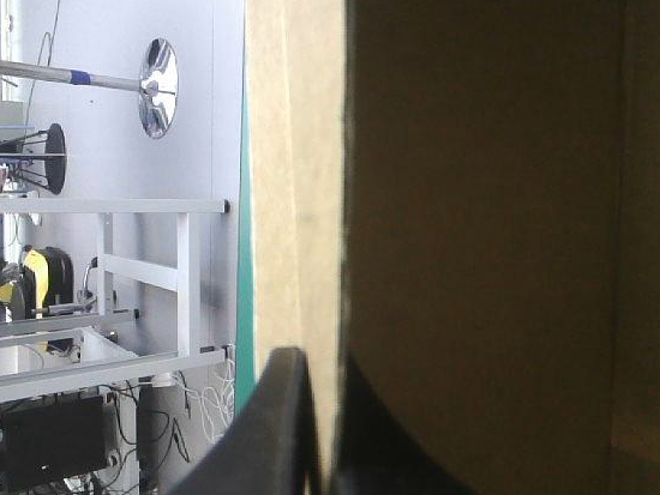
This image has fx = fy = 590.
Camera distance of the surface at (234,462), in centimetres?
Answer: 7.7 centimetres, roughly.
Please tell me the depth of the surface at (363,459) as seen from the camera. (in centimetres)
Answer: Roughly 7.8 centimetres.
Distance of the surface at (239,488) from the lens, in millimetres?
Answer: I'd estimate 71 millimetres.
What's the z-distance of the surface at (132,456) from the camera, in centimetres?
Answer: 333.3 centimetres, roughly.
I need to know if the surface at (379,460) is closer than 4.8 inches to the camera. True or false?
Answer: True
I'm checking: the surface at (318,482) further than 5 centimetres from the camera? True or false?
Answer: True
